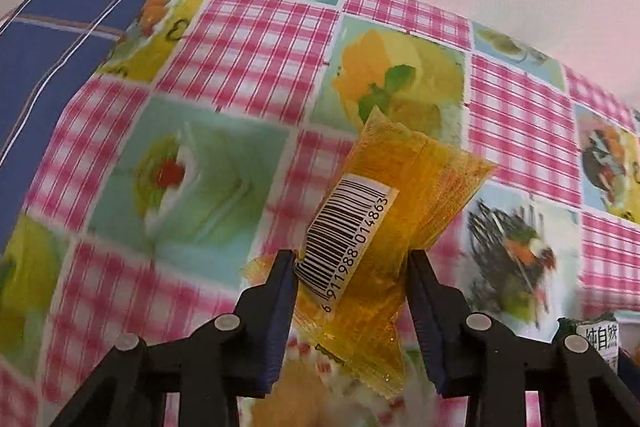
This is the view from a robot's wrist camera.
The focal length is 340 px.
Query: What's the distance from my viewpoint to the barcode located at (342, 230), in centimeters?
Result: Roughly 10.8 cm.
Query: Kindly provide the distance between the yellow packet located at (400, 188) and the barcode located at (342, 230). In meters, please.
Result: Roughly 0.025 m.
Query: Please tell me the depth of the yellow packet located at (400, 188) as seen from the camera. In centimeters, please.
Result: Roughly 11.5 cm.
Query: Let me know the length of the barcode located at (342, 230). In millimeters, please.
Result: Roughly 43 mm.
